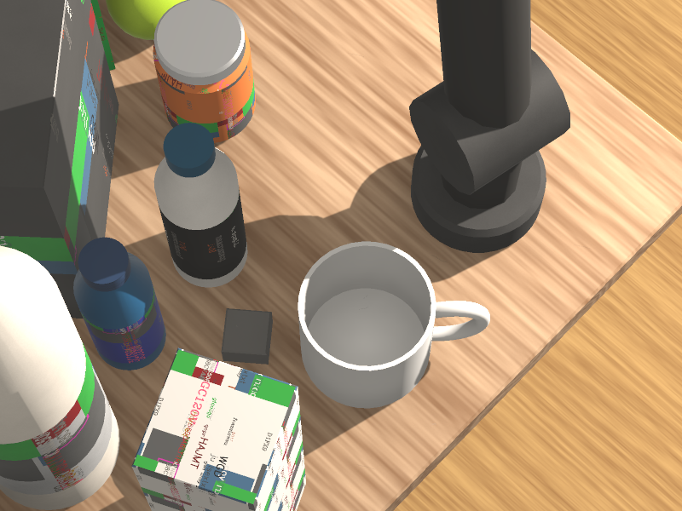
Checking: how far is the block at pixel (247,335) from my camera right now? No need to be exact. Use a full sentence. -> Along the camera's viewing axis, the block at pixel (247,335) is 110 centimeters out.
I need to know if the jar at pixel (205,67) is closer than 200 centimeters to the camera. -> Yes
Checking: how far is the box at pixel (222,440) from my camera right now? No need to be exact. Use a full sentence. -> The camera depth at the box at pixel (222,440) is 88 centimeters.
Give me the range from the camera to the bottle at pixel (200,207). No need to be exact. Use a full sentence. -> The bottle at pixel (200,207) has a depth from the camera of 102 centimeters.
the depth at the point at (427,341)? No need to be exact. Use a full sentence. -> The range from the camera to the point at (427,341) is 105 centimeters.
